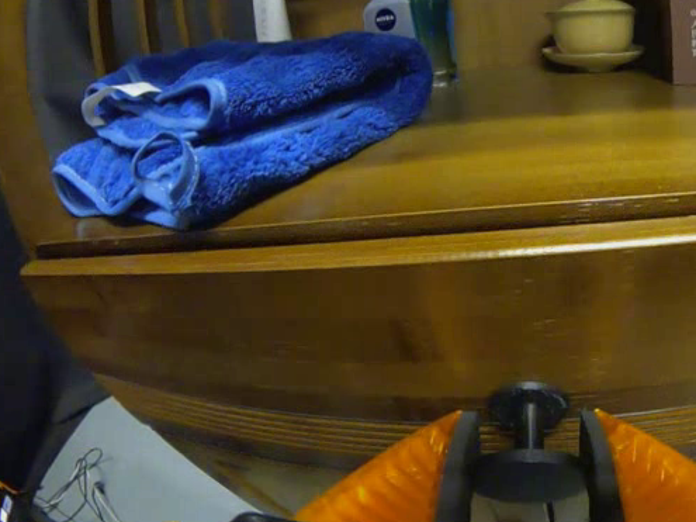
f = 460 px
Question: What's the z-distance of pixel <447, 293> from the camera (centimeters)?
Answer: The camera is separated from pixel <447, 293> by 12.2 centimeters.

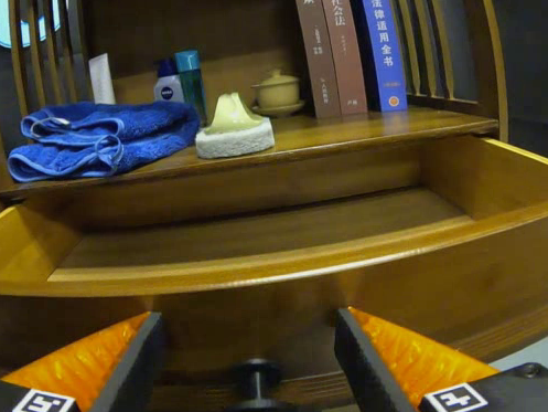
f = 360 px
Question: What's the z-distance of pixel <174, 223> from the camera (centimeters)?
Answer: The camera is separated from pixel <174, 223> by 46.3 centimeters.

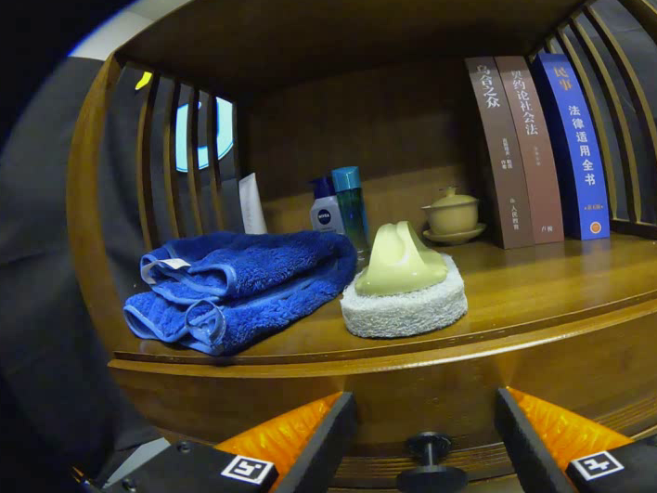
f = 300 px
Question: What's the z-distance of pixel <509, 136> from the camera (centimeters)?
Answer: The camera is separated from pixel <509, 136> by 26.1 centimeters.

